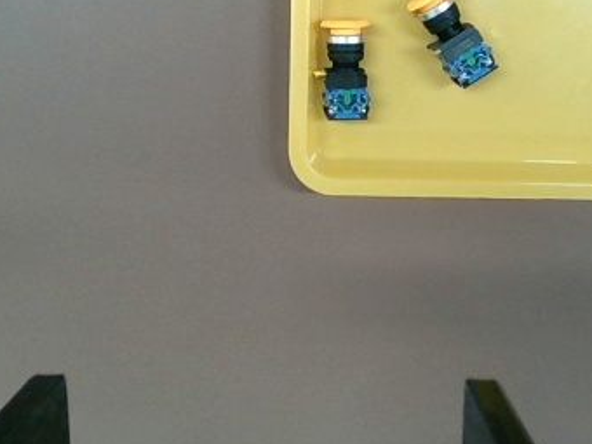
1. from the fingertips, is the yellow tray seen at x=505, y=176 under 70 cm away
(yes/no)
Yes
